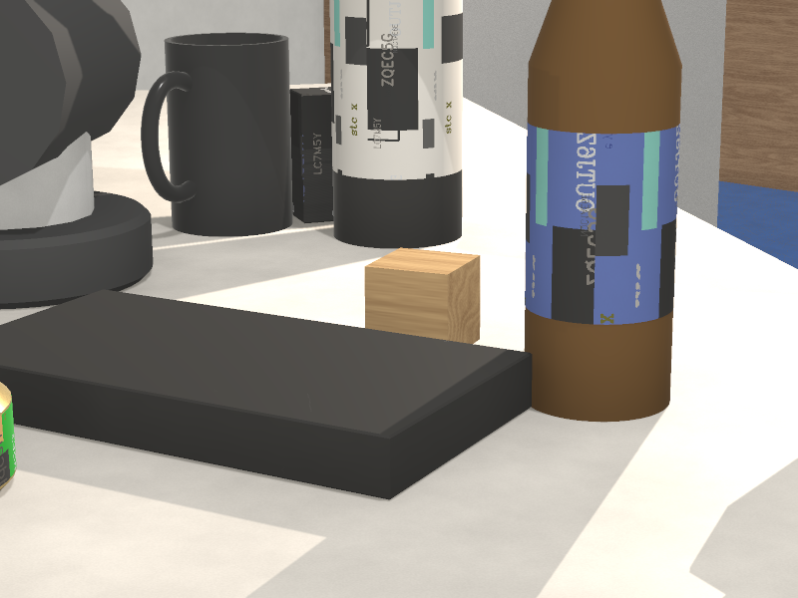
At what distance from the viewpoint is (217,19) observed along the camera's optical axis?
540.9 centimetres

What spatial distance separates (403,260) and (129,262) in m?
0.18

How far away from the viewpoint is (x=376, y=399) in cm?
62.4

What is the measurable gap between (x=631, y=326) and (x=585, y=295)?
23 mm

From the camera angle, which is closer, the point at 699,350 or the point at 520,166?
the point at 699,350

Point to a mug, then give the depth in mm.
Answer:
[223,134], 983 mm

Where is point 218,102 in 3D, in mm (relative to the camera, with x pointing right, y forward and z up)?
(-104, 978, 114)

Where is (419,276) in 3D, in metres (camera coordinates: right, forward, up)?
(0.009, 0.746, 0.010)

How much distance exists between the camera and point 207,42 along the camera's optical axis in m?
1.04

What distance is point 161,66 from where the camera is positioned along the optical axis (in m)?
5.27

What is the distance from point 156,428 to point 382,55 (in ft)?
1.19

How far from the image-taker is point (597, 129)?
64.1 cm

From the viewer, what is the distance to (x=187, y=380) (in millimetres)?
648

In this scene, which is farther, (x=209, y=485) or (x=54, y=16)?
(x=54, y=16)

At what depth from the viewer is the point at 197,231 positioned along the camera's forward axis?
1003mm

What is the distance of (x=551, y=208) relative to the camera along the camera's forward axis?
658 millimetres

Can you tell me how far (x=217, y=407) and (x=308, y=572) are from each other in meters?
0.10
